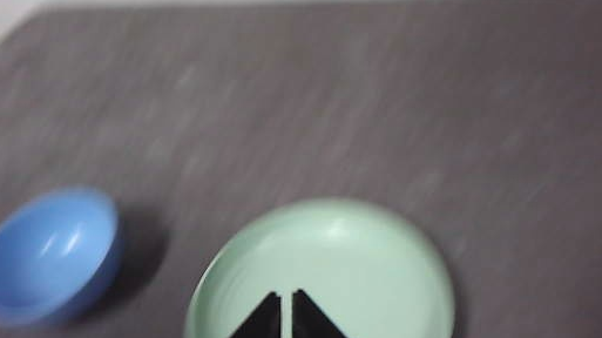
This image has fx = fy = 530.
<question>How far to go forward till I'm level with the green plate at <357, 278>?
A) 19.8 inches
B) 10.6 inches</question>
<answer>B</answer>
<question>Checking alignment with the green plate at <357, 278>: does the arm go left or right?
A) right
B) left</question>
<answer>A</answer>
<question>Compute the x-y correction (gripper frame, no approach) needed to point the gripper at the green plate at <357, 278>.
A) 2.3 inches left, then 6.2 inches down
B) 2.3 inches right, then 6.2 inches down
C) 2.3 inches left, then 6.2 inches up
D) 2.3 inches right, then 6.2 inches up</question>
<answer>B</answer>
